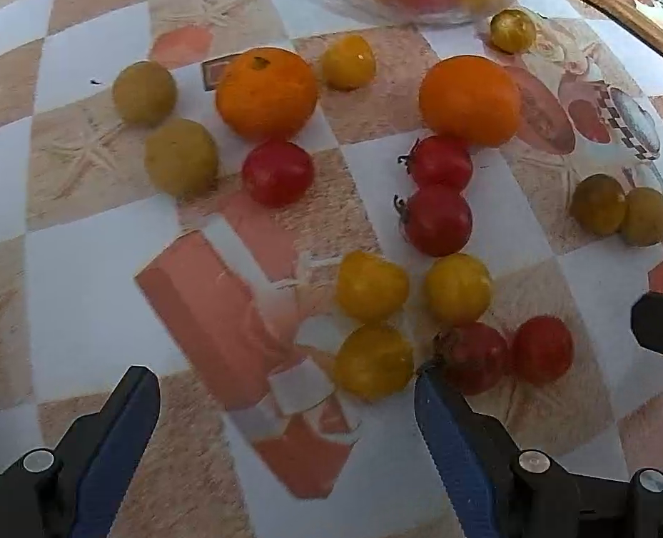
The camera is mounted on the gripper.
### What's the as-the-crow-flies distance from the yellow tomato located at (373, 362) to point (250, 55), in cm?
about 10.9 centimetres

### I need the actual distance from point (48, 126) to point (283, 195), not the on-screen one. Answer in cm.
about 11.7 centimetres

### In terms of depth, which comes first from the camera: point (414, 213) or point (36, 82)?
point (414, 213)

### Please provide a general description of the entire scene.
Various small round fruits, in red, yellow and brownish-green, are scattered with larger orange ones over a checkered, patterned table covering. The covering bears printed motifs such as starfish, and part of a transparent container is visible at the top edge. Black gripper fingers with dark blue inner surfaces extend into the view from the bottom.

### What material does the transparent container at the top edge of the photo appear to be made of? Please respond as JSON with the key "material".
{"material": "clear plastic"}

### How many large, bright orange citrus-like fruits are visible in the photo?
Two large orange fruits.

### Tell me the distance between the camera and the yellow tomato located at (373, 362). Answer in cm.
about 11.7 centimetres

